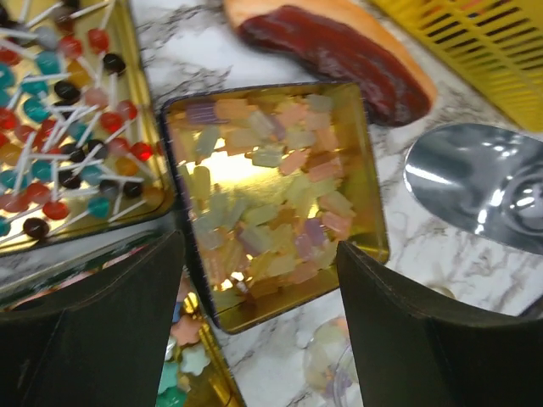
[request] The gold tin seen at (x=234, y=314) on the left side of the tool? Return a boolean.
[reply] true
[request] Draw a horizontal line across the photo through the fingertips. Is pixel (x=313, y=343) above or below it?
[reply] Pixel (x=313, y=343) appears below the fingertips in the photo.
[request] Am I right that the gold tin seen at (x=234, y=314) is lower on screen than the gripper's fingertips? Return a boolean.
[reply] True.
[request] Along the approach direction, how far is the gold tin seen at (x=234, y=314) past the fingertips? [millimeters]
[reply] Roughly 23 mm ahead of the tips.
